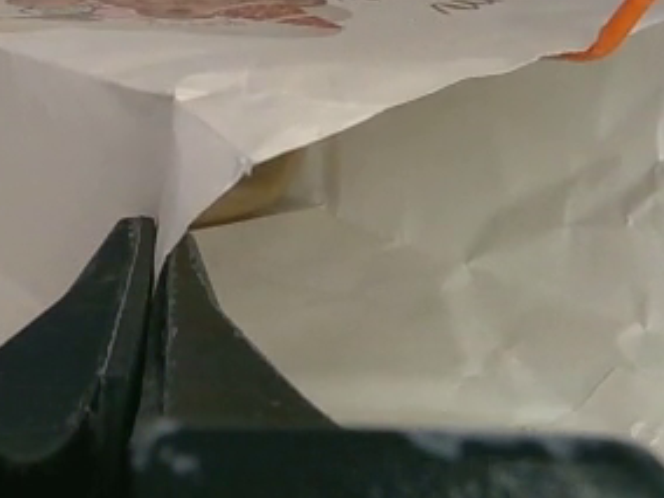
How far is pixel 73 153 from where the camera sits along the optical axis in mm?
152

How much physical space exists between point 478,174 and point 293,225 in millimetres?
86

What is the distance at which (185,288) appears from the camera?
0.364ft

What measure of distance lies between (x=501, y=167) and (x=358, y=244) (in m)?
0.067

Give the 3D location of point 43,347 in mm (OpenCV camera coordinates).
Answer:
(-29, 10, 91)

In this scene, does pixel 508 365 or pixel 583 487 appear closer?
pixel 583 487

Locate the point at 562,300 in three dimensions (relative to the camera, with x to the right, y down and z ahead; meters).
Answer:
(0.073, 0.016, 0.315)

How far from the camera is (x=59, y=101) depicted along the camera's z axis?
15.1 centimetres

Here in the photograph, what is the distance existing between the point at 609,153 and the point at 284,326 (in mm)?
122

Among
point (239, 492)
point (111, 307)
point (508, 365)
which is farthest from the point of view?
point (508, 365)

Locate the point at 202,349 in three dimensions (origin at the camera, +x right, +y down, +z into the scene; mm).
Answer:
(-13, 10, 93)

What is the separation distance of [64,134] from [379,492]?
0.131 m

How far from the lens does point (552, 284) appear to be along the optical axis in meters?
0.318

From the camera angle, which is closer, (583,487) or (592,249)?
(583,487)

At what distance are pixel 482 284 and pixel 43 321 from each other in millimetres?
249

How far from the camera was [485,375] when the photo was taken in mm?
305

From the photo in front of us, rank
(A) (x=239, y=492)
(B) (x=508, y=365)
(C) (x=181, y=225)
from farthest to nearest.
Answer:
1. (B) (x=508, y=365)
2. (C) (x=181, y=225)
3. (A) (x=239, y=492)

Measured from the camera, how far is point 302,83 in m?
0.133

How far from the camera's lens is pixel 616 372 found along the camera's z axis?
0.966ft

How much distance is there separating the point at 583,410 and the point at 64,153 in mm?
190

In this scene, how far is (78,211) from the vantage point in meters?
0.155

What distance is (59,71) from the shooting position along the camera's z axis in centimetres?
14.9

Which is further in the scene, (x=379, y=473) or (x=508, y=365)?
(x=508, y=365)
